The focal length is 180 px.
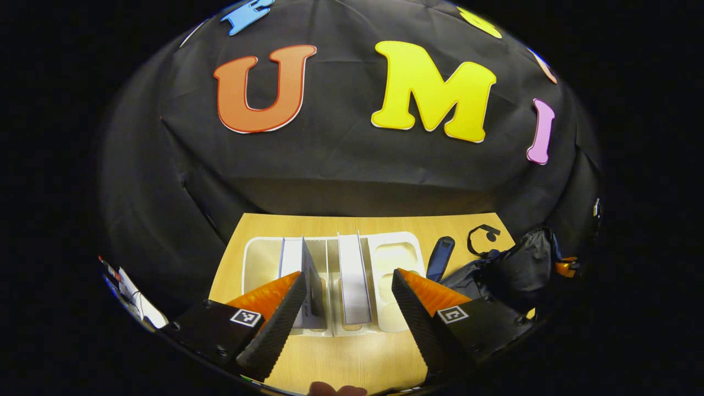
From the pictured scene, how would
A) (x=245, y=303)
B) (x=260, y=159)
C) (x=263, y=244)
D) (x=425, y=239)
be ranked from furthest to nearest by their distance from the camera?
(x=425, y=239)
(x=260, y=159)
(x=263, y=244)
(x=245, y=303)

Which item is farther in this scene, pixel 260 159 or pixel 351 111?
pixel 260 159

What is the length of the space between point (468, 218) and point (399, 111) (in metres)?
0.567

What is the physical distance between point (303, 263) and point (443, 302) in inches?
7.53

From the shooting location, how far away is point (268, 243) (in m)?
0.305

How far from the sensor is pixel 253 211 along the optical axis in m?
0.618

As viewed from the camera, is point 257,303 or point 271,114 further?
point 271,114

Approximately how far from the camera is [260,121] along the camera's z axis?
35.2 cm

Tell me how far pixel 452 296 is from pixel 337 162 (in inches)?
16.39

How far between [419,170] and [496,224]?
0.534 metres

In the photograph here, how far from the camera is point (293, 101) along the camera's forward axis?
0.326m

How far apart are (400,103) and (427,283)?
15.27 inches

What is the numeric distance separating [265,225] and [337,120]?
0.443 metres

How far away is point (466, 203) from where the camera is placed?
0.546 metres

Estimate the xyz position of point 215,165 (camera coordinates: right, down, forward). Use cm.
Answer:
(-44.2, -12.8, 43.2)

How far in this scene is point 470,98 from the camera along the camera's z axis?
0.286 m

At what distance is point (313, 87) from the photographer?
0.304m

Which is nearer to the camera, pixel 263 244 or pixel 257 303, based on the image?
pixel 257 303

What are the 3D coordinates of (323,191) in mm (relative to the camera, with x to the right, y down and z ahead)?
(-83, -29, 516)

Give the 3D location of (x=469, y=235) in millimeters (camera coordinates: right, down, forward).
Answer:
(441, 152, 530)

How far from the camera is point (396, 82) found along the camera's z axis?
289mm

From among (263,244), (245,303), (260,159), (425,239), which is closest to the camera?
(245,303)

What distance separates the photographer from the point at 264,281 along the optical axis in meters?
0.336
